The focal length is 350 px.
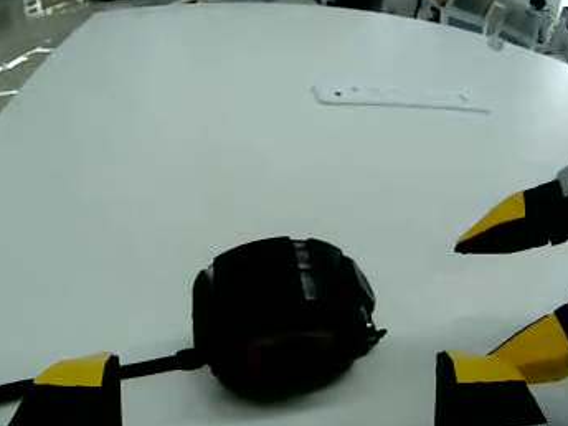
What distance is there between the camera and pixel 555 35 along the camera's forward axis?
272.9cm

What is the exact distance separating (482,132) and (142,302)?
0.461 m

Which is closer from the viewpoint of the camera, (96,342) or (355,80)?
(96,342)

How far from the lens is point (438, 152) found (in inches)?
14.72

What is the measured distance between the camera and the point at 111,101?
388 mm

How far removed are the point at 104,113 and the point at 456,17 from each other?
2.948m

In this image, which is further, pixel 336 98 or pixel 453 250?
pixel 336 98

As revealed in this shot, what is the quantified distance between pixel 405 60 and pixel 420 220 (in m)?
0.445

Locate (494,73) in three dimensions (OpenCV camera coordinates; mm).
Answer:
(486, -314, 656)

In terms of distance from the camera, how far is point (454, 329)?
0.714 ft

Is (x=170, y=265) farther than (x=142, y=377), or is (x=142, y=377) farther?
(x=170, y=265)

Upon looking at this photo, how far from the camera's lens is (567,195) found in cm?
12.4

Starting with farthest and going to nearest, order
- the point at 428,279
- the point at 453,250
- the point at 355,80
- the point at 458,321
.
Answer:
1. the point at 355,80
2. the point at 453,250
3. the point at 428,279
4. the point at 458,321

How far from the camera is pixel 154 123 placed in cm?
35.9

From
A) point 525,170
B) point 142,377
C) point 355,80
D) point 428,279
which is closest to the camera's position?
point 142,377

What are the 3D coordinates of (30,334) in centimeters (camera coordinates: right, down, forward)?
(-17.0, 8.5, 18.1)

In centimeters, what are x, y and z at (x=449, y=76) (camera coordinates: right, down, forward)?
(31.4, -25.4, 57.5)

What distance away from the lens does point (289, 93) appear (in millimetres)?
437

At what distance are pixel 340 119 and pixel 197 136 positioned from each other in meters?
0.168

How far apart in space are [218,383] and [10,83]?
10.860 ft

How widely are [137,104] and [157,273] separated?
24.9 cm

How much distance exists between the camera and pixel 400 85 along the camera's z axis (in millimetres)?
500

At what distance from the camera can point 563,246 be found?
28.2 centimetres
